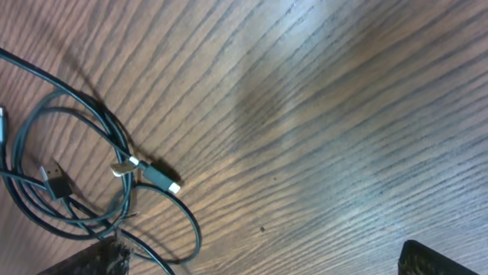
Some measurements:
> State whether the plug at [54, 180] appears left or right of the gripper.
left
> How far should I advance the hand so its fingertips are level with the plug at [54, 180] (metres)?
0.125
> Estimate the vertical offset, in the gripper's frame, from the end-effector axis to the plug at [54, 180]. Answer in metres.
0.045 down
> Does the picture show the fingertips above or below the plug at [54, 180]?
below
